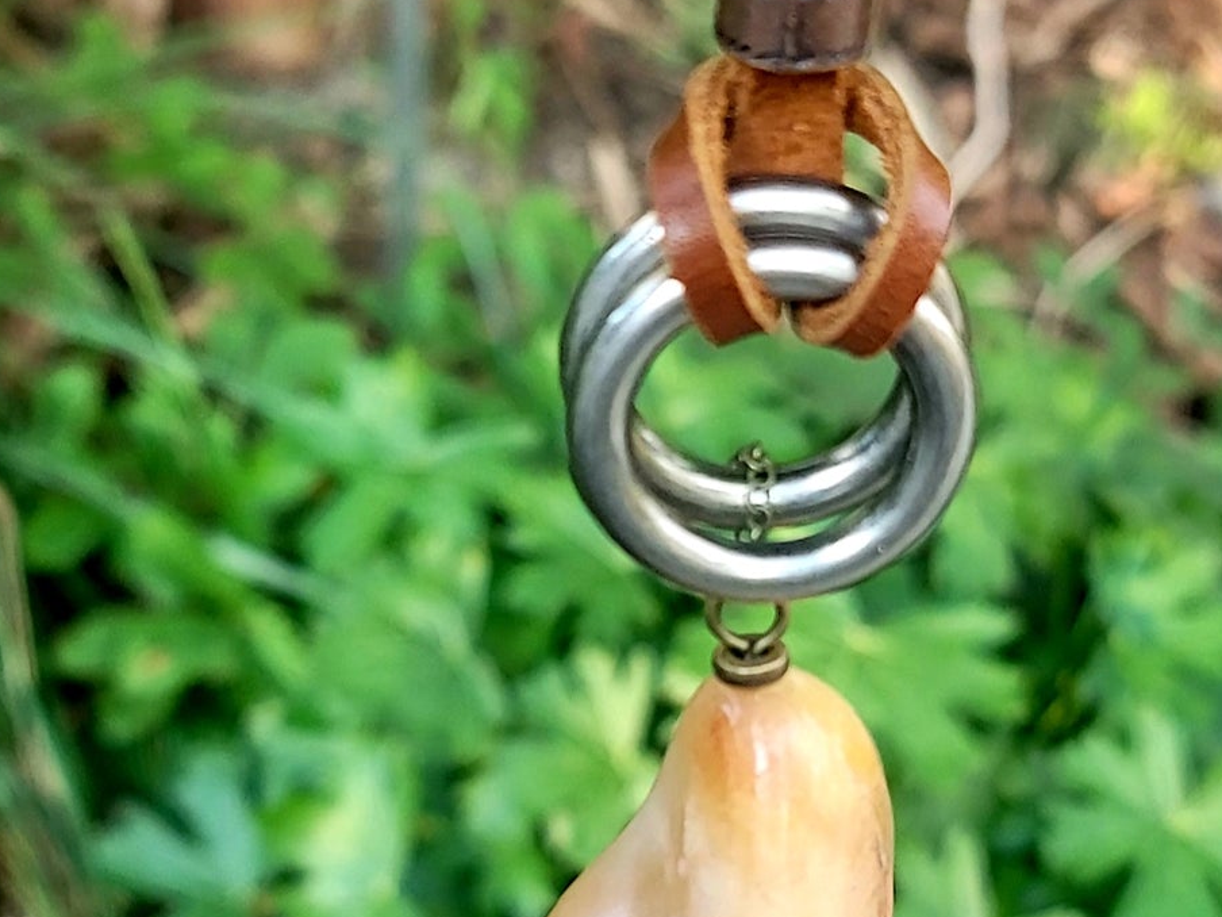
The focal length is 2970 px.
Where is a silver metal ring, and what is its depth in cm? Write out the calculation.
Position in the image: (822, 490)
Endpoints: (563, 338), (956, 487)
Apparent size = √((956 - 563)² + (487 - 338)²) = 420 px
Actual size ≈ 2.9 cm
Depth = focal length × actual size / apparent size = 2970 × 2.9 / 420 = 20.5 cm
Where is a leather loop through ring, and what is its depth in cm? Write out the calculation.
Position in the image: (726, 245)
Endpoints: (649, 177), (944, 254)
Apparent size = √((944 - 649)² + (254 - 177)²) = 305 px
Actual size ≈ 2.1 cm
Depth = focal length × actual size / apparent size = 2970 × 2.1 / 305 = 20.4 cm
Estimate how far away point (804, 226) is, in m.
0.202
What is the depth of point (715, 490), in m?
0.214
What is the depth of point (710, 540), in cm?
21.3
